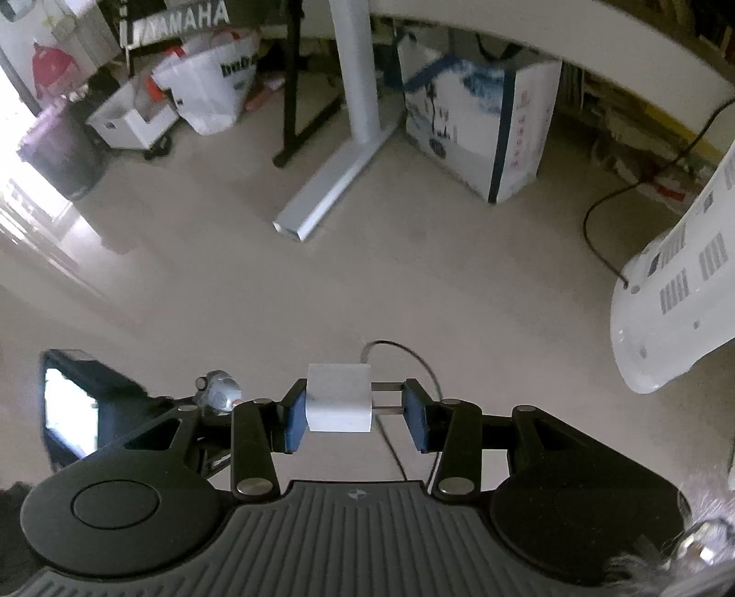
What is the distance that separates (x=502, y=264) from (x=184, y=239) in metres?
0.641

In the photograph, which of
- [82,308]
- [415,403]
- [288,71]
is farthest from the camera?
[82,308]

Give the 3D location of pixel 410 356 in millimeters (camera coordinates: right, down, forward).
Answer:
(85, 76, 511)

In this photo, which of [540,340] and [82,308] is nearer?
[540,340]

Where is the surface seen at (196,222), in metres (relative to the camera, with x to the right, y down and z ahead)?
(-0.350, -0.185, 0.697)

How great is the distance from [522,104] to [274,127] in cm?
63.0

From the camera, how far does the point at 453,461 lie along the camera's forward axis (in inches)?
2.56

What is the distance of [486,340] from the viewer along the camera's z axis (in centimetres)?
50.3

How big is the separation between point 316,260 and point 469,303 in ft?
0.891

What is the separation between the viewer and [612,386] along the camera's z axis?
1.430 ft

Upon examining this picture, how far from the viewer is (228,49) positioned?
665mm

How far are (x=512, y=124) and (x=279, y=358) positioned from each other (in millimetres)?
522

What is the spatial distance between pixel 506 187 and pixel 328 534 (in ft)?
2.144

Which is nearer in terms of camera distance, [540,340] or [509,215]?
[540,340]

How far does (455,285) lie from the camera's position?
21.56 inches

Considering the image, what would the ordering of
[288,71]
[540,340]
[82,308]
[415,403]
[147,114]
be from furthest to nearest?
[147,114] → [82,308] → [288,71] → [540,340] → [415,403]

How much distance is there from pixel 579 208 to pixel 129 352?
962 mm

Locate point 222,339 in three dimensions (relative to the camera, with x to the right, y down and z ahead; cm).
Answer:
(-22.8, 5.9, 56.8)

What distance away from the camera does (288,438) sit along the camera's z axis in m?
0.097

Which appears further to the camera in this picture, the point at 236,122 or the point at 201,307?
the point at 236,122

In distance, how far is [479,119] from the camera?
470 millimetres

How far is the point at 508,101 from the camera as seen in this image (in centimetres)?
40.2

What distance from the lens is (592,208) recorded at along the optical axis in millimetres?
572
